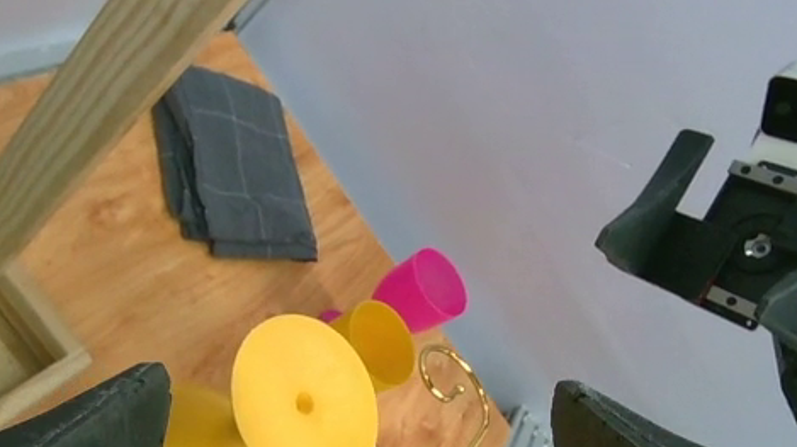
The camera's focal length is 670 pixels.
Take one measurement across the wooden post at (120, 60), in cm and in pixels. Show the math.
Actual size ~ 5.0 cm
Opposite edges: (87, 30), (159, 95)
Size in the image = sqrt((159 - 87)**2 + (95 - 30)**2) = 97 px
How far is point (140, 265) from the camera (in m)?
0.658
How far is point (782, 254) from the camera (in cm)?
39.6
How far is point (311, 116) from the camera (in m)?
0.983
